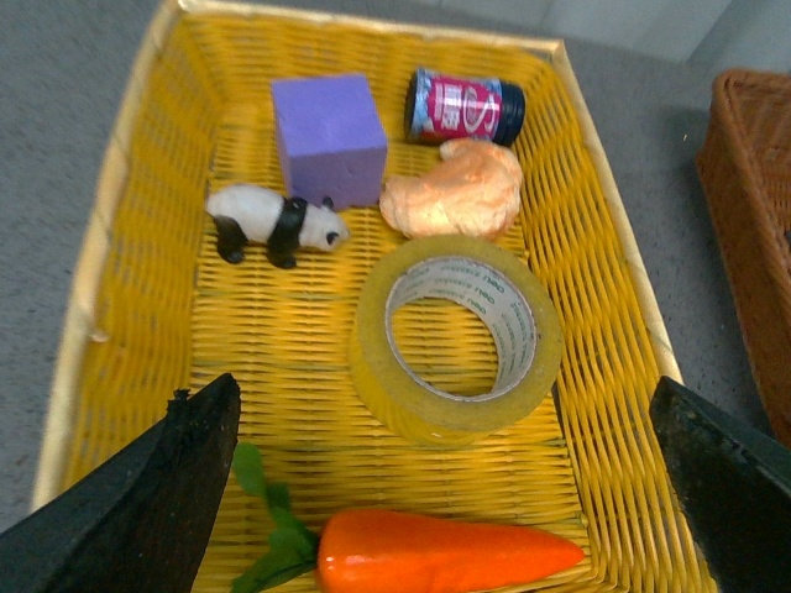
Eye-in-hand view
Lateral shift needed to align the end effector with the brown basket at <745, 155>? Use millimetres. right: 241 millimeters
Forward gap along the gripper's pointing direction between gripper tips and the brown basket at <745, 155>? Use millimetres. 276 millimeters
